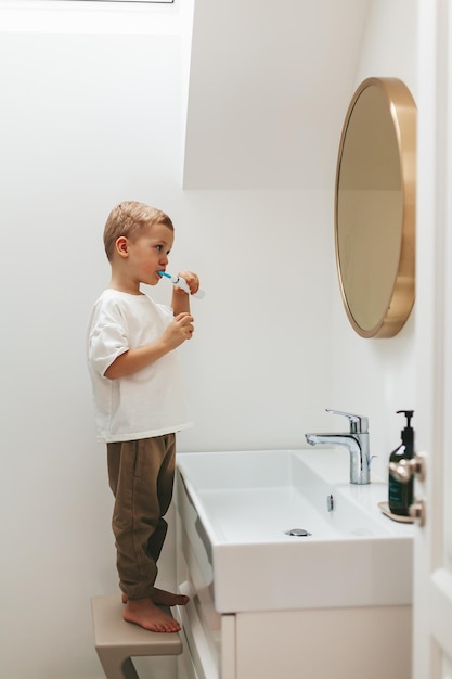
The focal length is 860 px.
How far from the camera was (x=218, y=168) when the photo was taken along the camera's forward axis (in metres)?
2.43

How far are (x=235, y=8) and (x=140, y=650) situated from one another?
154 cm

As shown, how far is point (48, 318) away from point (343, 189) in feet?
2.96

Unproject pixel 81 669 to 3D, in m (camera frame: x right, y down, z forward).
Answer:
(-0.42, 0.96, 2.50)

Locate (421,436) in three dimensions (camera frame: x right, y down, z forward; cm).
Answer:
(28, 14, 124)

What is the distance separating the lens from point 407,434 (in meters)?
1.69

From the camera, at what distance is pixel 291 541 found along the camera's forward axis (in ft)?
5.04

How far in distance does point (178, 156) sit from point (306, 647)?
1.45m

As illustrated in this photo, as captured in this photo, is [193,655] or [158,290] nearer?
[193,655]

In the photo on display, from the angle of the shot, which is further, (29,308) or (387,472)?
(29,308)

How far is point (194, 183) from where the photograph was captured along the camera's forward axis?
8.09 feet

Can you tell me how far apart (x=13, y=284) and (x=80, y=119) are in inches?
19.8

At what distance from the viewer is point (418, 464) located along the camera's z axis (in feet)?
4.04

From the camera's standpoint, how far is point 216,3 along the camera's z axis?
206 centimetres

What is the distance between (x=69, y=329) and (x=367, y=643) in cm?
128

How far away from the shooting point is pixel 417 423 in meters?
1.26

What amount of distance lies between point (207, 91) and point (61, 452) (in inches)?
42.7

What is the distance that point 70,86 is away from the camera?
7.96 ft

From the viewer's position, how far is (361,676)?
5.09 ft

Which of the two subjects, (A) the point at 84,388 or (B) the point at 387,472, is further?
(A) the point at 84,388

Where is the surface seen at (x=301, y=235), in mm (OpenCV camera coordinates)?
(221, -302, 2506)
